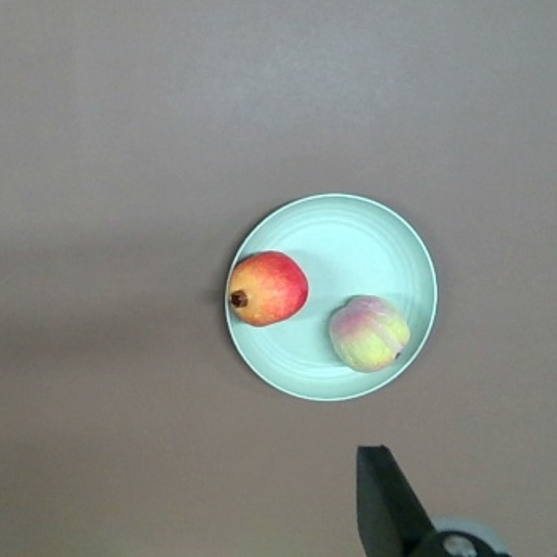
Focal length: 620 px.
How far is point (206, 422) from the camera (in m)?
0.692
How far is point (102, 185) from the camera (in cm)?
65.2
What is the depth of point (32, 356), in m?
0.677
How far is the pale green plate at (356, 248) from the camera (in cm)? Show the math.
Physical span ≈ 22.1 cm
Edge pixels: (331, 193), (331, 399)
Span in the image = 399 - 193 = 206 px
Depth = focal length * physical span / span in the image = 620 * 22.1 / 206 = 66.5 cm
